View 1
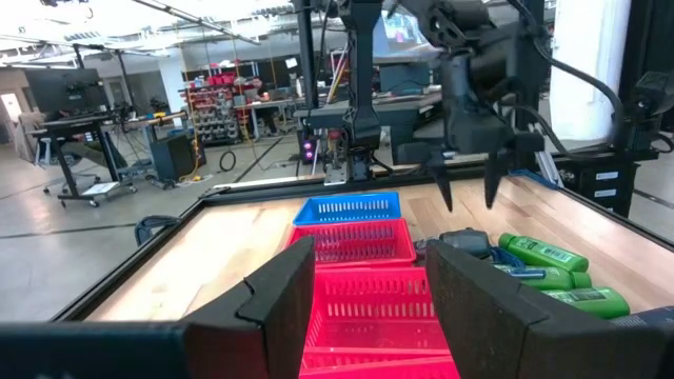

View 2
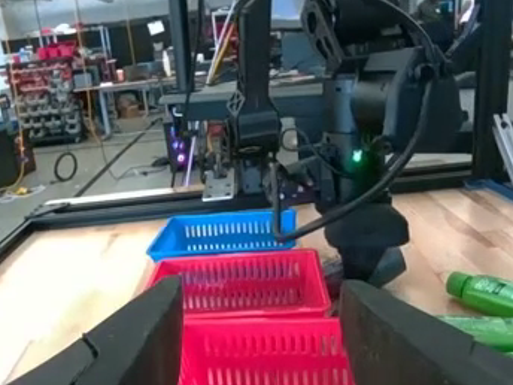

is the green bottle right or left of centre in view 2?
Right.
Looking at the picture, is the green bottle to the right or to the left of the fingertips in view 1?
Right.
